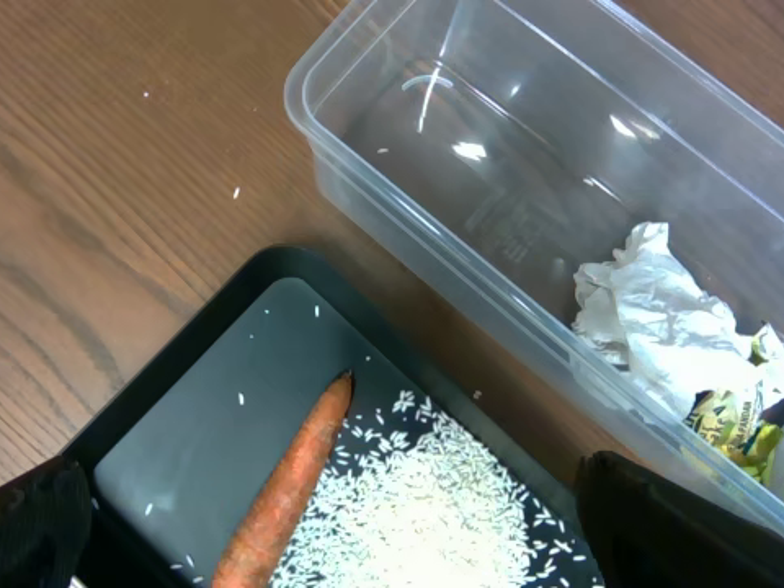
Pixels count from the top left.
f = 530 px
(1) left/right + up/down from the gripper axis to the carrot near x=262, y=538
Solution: 1.3 inches left and 6.0 inches down.
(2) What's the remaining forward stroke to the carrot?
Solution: 4.4 inches.
